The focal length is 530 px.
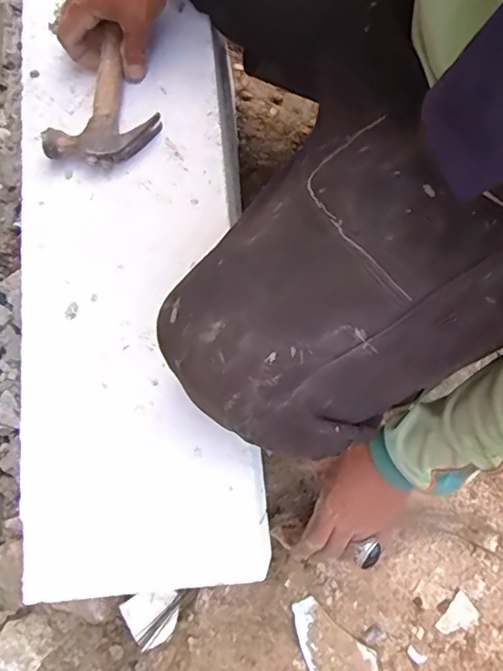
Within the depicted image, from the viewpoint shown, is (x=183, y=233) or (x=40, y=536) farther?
(x=183, y=233)

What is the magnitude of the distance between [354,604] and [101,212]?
1.652 ft

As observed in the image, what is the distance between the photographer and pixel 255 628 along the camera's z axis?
0.60m

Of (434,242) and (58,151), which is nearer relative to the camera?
(434,242)

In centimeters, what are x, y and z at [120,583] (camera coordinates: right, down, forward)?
(-10.6, 20.1, 44.3)

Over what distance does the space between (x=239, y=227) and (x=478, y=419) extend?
9.60 inches

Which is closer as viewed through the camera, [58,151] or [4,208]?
[58,151]

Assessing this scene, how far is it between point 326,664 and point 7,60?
0.90 meters

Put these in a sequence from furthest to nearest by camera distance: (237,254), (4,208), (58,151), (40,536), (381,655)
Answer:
(4,208) > (381,655) > (58,151) > (40,536) > (237,254)

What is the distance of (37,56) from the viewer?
55.1cm

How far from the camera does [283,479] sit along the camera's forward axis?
65.4cm

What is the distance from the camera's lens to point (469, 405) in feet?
1.43

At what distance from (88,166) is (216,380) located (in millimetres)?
290

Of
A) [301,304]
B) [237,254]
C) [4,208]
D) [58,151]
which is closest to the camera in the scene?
[301,304]

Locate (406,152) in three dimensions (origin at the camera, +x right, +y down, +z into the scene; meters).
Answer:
(0.102, -0.120, 0.344)

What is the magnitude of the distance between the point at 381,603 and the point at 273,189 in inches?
18.93

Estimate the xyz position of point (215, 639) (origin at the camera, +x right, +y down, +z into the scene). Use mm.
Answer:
(-39, 332, 597)

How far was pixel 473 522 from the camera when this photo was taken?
2.113 feet

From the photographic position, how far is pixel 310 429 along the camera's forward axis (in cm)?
35.3

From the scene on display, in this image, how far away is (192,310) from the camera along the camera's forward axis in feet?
1.14

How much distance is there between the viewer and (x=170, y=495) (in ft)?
1.49

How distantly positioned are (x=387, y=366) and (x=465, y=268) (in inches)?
3.22

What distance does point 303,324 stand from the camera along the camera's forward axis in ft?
1.08
